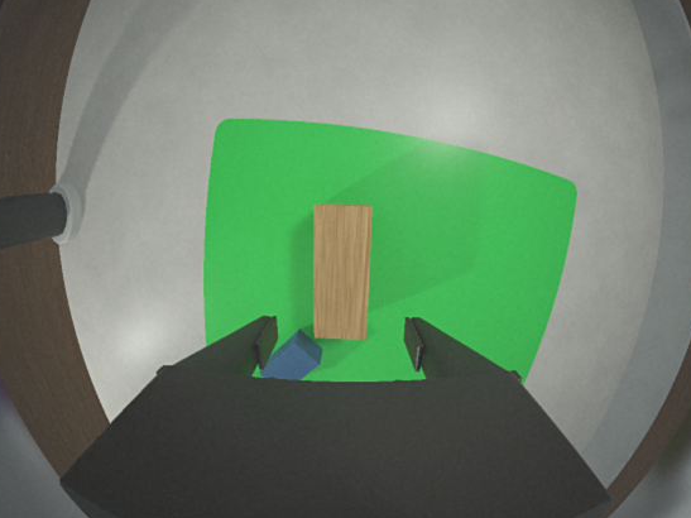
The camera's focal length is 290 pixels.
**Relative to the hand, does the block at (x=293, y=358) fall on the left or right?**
left

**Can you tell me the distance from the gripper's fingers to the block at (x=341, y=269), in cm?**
approximately 10.7 cm

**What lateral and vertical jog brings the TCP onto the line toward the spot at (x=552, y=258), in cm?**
24.8 cm right / 0.1 cm up

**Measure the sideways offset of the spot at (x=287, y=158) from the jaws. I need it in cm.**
5.8 cm left

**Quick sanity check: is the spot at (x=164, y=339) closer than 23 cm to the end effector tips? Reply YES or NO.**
NO

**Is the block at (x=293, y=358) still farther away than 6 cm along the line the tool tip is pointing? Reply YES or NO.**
YES

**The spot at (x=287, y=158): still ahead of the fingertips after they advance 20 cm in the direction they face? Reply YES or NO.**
NO

